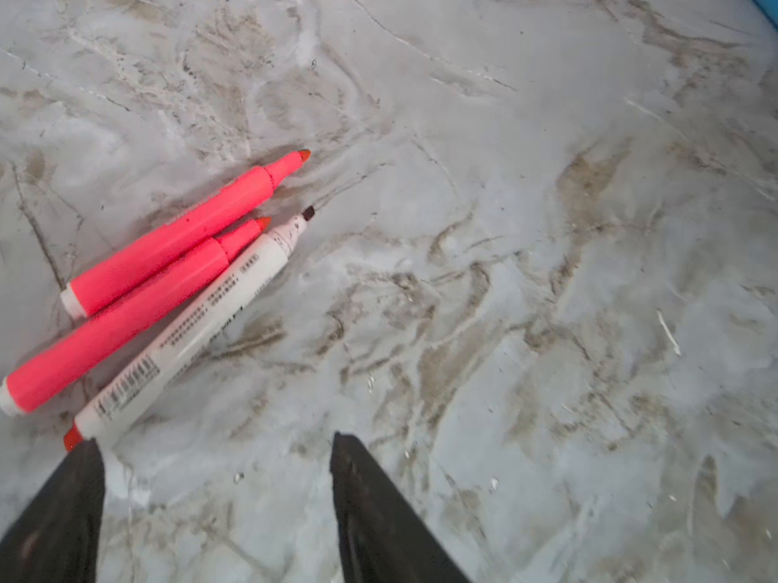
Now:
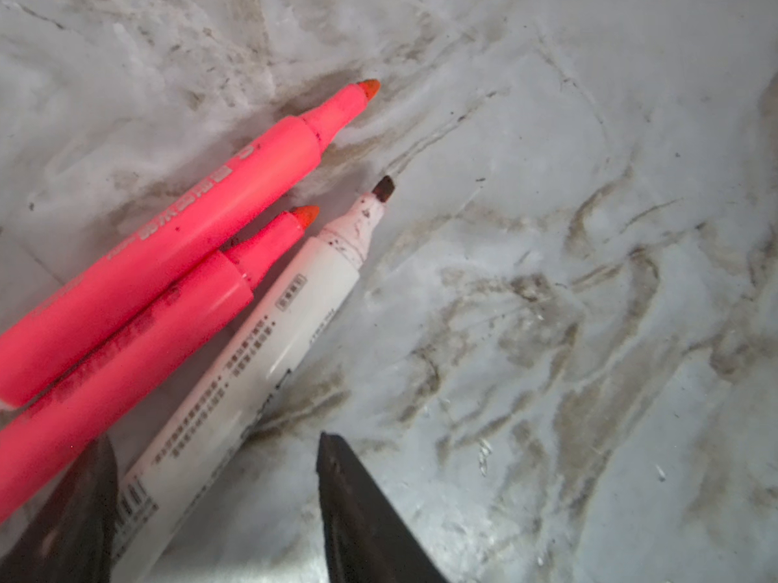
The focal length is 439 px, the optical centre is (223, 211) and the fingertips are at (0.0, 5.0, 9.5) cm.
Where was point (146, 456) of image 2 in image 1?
[154, 343]
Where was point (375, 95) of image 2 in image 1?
[308, 158]
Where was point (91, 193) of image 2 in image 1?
[138, 202]
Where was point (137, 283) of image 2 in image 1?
[162, 251]
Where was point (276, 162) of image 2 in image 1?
[245, 191]
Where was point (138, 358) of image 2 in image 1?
[158, 290]
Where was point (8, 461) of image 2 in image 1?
[81, 340]
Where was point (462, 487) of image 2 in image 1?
[356, 401]
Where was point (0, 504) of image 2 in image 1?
[74, 367]
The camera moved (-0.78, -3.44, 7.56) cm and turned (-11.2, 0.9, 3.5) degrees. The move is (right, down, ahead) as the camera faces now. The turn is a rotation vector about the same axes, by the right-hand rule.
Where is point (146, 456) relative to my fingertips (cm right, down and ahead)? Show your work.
In image 1: (154, 343)
Lens distortion: small
Without the rotation = (154, 343) rotated by (11.2, -0.9, -3.5) degrees = (155, 258)
Disparity in y = 258 - 456 = -198 px
Pixels from centre = 258 - 211 = 47 px
Depth = (focal length × move down - pixels from centre × move ahead) / disparity = (439 × (-3.44) - 47 × 7.56) / (-198) = (-1510.16 - 355.32) / (-198) = -1865.48 / (-198) = 9.4 cm
Right of the camera ≈ -1.6 cm
Down from the camera ≈ 4.9 cm
Offset = (right, down, depth) - fingertips = (-1.6, 4.9, 9.4) - (0.0, 5.0, 9.5) = (-1.6, -0.1, -0.1) cm
Would the fingertips close on that exact spot? yes
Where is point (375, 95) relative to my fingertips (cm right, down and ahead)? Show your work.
In image 1: (308, 158)
Lens distortion: small
Without the rotation = (308, 158) rotated by (11.2, -0.9, -3.5) degrees = (298, 63)
Disparity in x = 298 - 375 = -77 px
Pixels from centre = 298 - 223 = 75 px
Depth = (focal length × move right - pixels from centre × move ahead) / disparity = (439 × (-0.78) - 75 × 7.56) / (-77) = (-342.42 - 567) / (-77) = -909.42 / (-77) = 11.8 cm
Right of the camera ≈ 4.1 cm
Down from the camera ≈ -2.9 cm
Offset = (right, down, depth) - fingertips = (4.1, -2.9, 11.8) - (0.0, 5.0, 9.5) = (4.1, -7.9, 2.3) cm
Would the fingertips close on that exact spot? no
